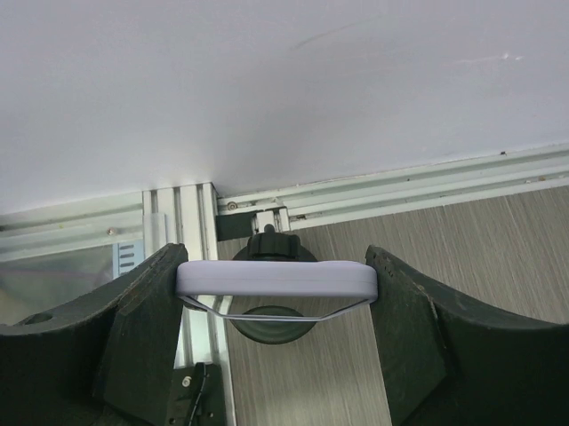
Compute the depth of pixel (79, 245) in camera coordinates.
427 millimetres
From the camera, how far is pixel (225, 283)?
122 millimetres
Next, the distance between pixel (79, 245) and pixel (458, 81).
454 millimetres
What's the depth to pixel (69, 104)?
270 millimetres
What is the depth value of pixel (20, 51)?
218 millimetres
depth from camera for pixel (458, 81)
312 millimetres
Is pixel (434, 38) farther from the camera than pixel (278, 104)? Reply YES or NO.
NO
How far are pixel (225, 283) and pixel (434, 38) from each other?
245 millimetres
